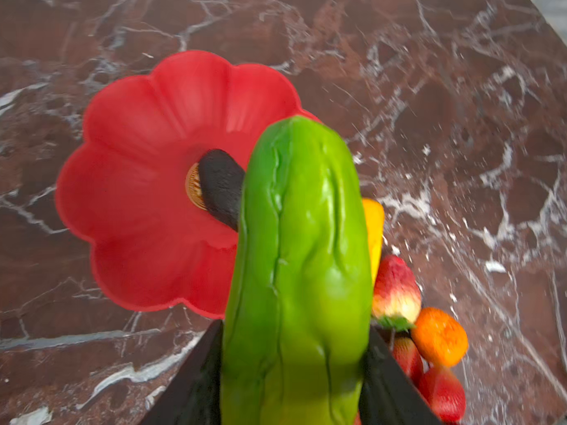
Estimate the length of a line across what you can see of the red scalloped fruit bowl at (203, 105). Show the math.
True size ≈ 24.0 cm
Edges: (113, 299), (226, 61)
Size in the image = sqrt((226 - 113)^2 + (299 - 61)^2) = 263 px
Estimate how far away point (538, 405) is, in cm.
30.0
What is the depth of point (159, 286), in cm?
23.7
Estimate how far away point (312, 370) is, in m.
0.07
